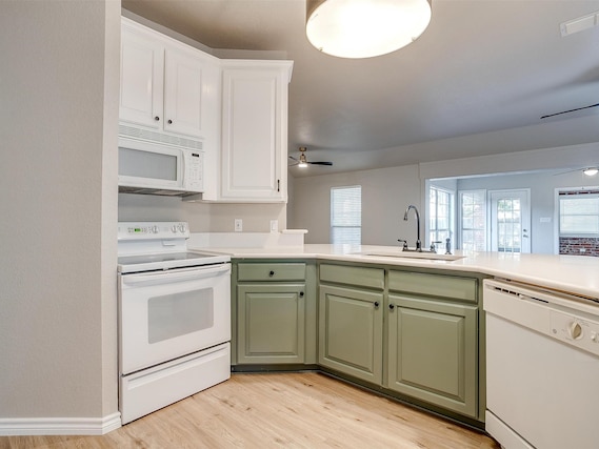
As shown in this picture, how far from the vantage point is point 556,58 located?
2960 mm

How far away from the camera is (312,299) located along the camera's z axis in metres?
2.30

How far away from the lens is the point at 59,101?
164cm

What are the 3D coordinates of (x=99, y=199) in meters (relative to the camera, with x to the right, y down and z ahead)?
(-1.04, -0.13, 1.67)

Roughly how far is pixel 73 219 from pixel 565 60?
4.02m

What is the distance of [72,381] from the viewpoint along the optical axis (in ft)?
5.34

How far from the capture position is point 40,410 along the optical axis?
63.1 inches

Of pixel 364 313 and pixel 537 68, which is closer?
pixel 364 313

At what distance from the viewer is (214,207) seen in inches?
109

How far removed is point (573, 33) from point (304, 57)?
1.98m

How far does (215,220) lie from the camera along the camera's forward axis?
109 inches

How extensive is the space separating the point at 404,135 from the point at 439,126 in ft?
2.02

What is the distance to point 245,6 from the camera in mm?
2216

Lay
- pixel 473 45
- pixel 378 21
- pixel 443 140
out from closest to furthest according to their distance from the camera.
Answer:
pixel 378 21 < pixel 473 45 < pixel 443 140

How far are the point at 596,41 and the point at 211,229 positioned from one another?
3451 millimetres

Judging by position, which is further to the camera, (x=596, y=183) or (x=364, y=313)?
(x=596, y=183)

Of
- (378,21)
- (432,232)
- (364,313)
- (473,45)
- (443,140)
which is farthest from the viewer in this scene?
(432,232)

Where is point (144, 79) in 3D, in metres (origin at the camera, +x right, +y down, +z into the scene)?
(-1.01, -0.95, 2.10)

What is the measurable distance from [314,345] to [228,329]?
60cm

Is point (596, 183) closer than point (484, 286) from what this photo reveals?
No

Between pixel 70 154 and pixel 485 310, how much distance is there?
2232 mm

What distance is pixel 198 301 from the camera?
2.04 meters

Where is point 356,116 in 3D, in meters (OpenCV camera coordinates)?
(0.77, -1.47, 4.49)
